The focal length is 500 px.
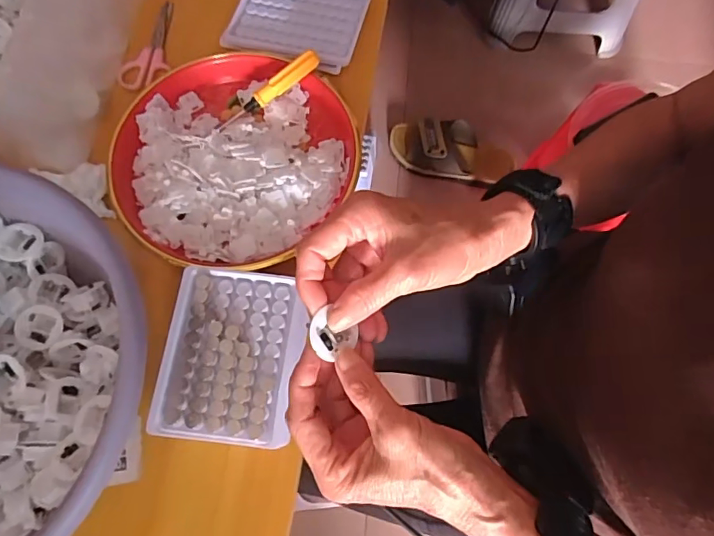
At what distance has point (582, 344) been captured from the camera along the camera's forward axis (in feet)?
0.972

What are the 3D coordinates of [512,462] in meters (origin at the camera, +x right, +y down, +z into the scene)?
(0.100, 0.125, 0.319)

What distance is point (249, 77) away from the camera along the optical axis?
0.497 metres

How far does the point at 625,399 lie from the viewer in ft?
0.835

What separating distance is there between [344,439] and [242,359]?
0.397ft

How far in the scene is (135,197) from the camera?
0.456m

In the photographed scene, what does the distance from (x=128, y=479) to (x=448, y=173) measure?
795mm

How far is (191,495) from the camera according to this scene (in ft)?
1.281

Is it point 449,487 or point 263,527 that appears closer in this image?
point 449,487

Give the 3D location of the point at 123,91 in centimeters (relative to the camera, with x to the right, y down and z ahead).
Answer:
(-23.2, -17.4, 49.7)

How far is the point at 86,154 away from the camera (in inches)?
18.44

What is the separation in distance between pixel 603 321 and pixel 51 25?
54.3cm

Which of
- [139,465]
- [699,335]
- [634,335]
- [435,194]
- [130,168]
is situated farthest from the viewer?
[435,194]

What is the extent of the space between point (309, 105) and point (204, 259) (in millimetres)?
185

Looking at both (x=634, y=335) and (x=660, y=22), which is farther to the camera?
(x=660, y=22)

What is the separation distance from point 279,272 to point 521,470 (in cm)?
22.6

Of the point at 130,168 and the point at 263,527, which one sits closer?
the point at 263,527

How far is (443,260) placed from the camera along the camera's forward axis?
27.4 cm

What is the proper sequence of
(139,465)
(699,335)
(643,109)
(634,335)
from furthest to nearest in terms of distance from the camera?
(139,465) > (643,109) > (634,335) > (699,335)

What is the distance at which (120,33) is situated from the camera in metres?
0.526

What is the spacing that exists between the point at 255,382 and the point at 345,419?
0.098 meters

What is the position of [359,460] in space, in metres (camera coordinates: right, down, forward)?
(0.002, 0.103, 0.267)

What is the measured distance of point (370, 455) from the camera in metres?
0.267
